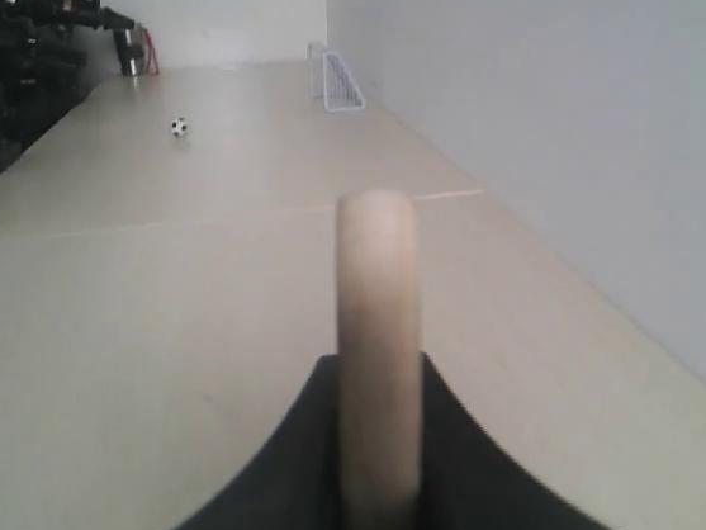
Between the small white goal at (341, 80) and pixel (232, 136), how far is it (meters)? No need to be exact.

The small white goal at (341, 80) lies at a distance from pixel (232, 136) of about 0.32 meters.

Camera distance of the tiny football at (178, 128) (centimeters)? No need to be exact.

The depth of the tiny football at (178, 128) is 121 centimeters.

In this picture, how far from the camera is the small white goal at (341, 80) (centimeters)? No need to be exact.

The small white goal at (341, 80) appears at a camera distance of 138 centimeters.

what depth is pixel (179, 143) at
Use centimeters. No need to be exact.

In this image, the depth of pixel (179, 143) is roughly 116 centimeters.

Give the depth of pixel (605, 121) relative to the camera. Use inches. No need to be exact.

Pixel (605, 121) appears at a camera distance of 21 inches.

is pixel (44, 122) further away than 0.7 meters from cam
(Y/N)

Y

